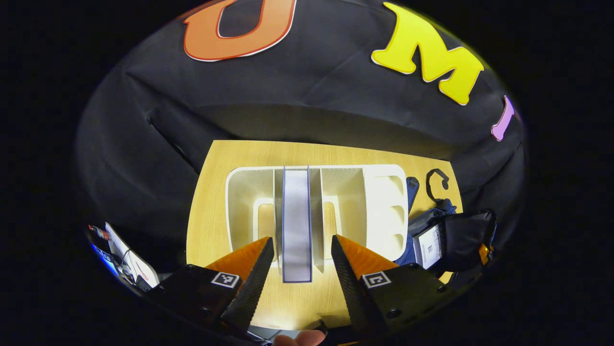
Prompt: Under 0.1 meters from the camera, point (x=347, y=216)?
a. No
b. Yes
Response: a.

Prompt: So how far away from us is point (x=257, y=232) in this picture?
a. 0.715 meters
b. 0.341 meters
Response: b.

Prompt: what is distance between point (x=272, y=187) and point (x=347, y=216)
a. 0.318 meters
b. 0.124 meters
c. 0.199 meters
Response: c.

Prompt: Quick one: depth of point (x=272, y=187)?
a. 0.466 meters
b. 0.694 meters
c. 0.313 meters
Response: c.

Prompt: is point (x=248, y=87) nearer to camera compared to point (x=366, y=134)
a. Yes
b. No
Response: a.

Prompt: Less than 0.1 meters from the camera: is that where point (x=296, y=279) is?
a. Yes
b. No
Response: b.

